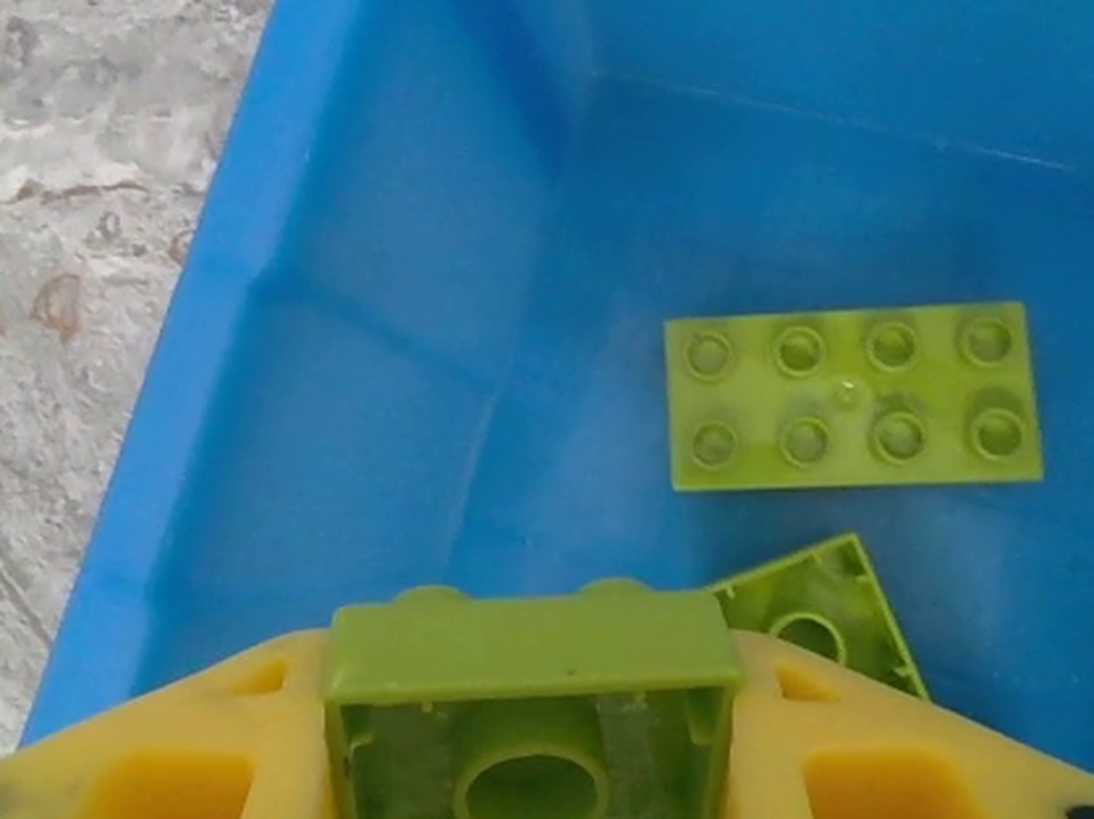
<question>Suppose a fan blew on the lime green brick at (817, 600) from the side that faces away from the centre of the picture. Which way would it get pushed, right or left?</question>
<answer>left</answer>
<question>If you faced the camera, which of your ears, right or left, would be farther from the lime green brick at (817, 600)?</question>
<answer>right</answer>
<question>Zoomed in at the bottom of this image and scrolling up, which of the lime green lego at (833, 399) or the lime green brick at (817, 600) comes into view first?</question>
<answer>the lime green brick</answer>
